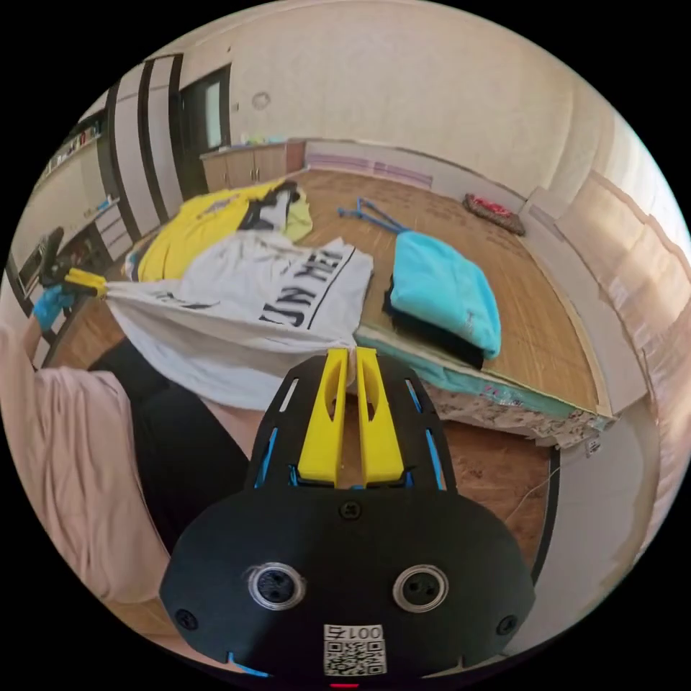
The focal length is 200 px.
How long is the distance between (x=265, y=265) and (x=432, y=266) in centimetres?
45.1

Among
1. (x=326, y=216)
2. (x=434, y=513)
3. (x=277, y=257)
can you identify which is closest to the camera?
(x=434, y=513)

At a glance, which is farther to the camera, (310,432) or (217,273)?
(217,273)

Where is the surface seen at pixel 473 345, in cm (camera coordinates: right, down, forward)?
(30.1, -1.2, 42.4)

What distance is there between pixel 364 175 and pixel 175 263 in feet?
6.758

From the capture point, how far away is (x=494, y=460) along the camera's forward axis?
0.822 meters

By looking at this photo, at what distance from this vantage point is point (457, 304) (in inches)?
14.80

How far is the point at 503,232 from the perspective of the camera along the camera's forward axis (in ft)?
4.125

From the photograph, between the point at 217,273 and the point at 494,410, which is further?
the point at 494,410

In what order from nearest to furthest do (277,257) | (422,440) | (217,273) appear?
(422,440)
(217,273)
(277,257)

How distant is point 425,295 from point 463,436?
0.882 m

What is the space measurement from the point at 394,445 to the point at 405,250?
49.7 cm

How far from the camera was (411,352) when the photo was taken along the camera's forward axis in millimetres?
453

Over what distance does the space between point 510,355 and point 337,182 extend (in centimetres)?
173.9

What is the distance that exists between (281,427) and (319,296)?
0.404 metres

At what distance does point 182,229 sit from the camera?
1.866ft

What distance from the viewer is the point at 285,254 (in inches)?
21.97

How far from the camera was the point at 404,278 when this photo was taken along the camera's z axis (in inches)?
15.94

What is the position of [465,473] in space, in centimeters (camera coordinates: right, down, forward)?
(58.3, 60.6, 78.5)

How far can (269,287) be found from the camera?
18.44 inches

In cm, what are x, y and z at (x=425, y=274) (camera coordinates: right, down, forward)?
(16.6, -16.2, 39.5)

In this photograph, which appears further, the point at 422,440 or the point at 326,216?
the point at 326,216

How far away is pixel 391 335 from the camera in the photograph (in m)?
0.462
